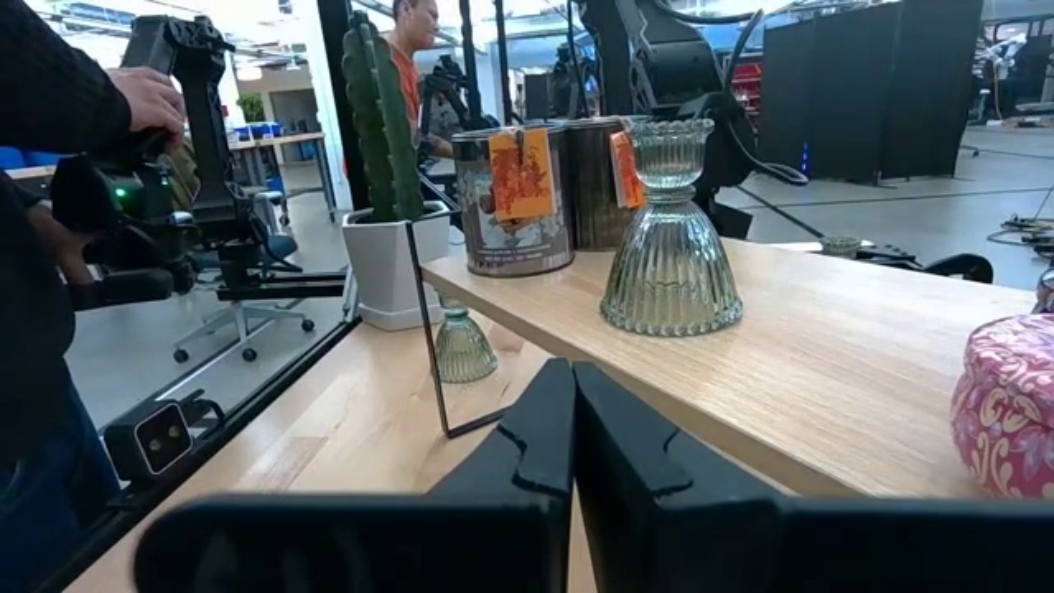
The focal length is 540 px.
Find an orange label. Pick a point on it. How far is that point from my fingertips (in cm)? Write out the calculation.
Where the fingertips would meet: pixel (578, 387), depth ≈ 10.9 cm
Orange label: pixel (521, 175), depth ≈ 31.4 cm
Forward = object depth - fingertip depth = 31.4 - 10.9 = 20.5 cm
Right of the fingertips ≈ -1.3 cm
Down from the fingertips ≈ -8.9 cm
Straight-line distance = sqrt(forward^2 + right^2 + down^2) = sqrt(20.5^2 + (-1.3)^2 + (-8.9)^2) = 22.4 cm
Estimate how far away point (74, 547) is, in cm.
35.2
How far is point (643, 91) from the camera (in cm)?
50.6
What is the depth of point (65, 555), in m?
0.35
